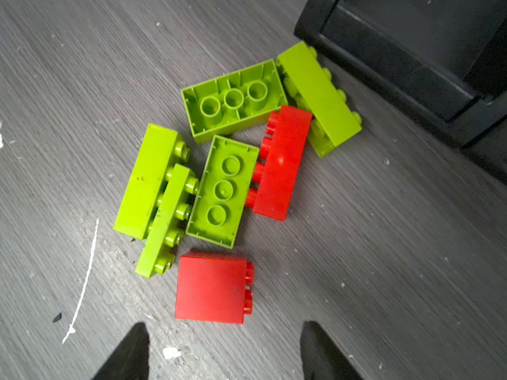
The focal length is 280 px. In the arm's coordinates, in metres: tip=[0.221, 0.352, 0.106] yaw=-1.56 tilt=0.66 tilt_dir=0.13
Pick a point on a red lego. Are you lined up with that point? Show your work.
Red lego: at (216, 278)
Spot straight below the gripper: (235, 294)
Gap right in the picture ≈ -0.011 m
Gap up in the picture ≈ 0.008 m
Picture right, in the arm's axes = (cos(yaw), sin(yaw)) = (cos(-1.56), sin(-1.56)) = (0.011, -1.000)
Picture up, in the arm's axes = (-sin(yaw), cos(yaw)) = (1.000, 0.011)
Move = gap right * picture right + gap up * picture up = -0.011 * (0.011, -1.000) + 0.008 * (1.000, 0.011) = (0.008, 0.011) m
New position = tip + move = (0.221, 0.352) + (0.008, 0.011) = (0.229, 0.363) m
Length of the move = sqrt(0.008^2 + 0.011^2) = 0.014 m
Lined up (within 0.02 m)? 0.014 < 0.02, so yes
